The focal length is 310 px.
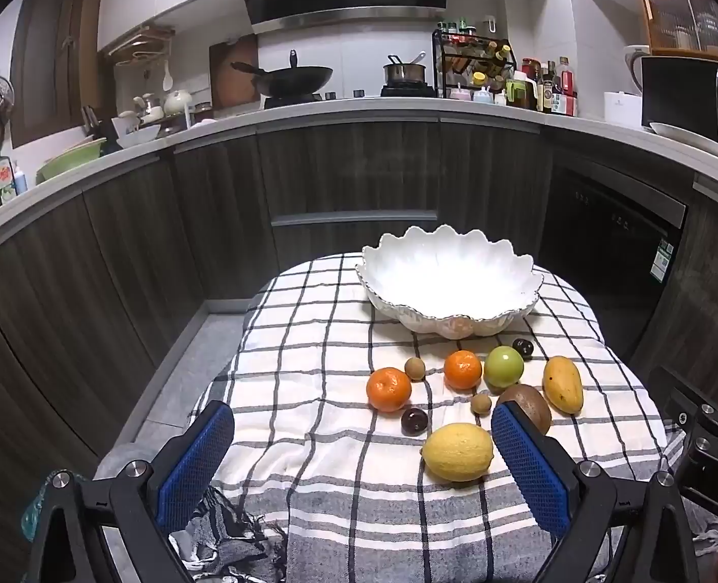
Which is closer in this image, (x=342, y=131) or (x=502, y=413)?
(x=502, y=413)

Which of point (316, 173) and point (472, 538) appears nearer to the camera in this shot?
point (472, 538)

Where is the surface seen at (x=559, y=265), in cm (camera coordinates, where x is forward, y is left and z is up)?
(89.5, -66.9, 10.0)

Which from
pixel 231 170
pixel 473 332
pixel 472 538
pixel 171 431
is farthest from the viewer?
pixel 231 170

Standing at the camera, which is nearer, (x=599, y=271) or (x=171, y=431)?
(x=599, y=271)

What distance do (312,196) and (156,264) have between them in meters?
0.610

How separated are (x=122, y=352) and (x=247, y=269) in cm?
59.3

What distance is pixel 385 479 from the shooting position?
248mm

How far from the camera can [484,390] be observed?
12.95 inches

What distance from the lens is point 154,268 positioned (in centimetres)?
93.5

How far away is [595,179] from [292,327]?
843 millimetres

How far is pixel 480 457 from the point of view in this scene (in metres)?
0.217

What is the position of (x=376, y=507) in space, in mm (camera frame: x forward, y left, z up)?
(224, -14, -186)

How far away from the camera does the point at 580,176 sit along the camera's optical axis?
70.6 centimetres

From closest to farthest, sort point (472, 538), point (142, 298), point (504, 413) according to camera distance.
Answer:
point (504, 413) → point (472, 538) → point (142, 298)

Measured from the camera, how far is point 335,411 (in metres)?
0.321

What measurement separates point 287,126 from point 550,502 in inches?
42.23

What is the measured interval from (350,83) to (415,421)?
1500mm

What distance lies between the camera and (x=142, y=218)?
33.72 inches

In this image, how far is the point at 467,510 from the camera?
0.696 feet

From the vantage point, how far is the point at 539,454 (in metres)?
0.070

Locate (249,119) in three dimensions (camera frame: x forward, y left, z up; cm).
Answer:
(87.4, 35.6, 56.8)

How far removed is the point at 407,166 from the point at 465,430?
0.898 metres
